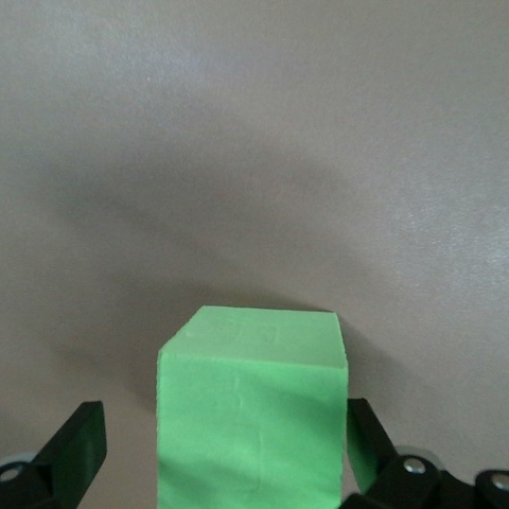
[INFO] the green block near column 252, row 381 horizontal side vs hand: Right.
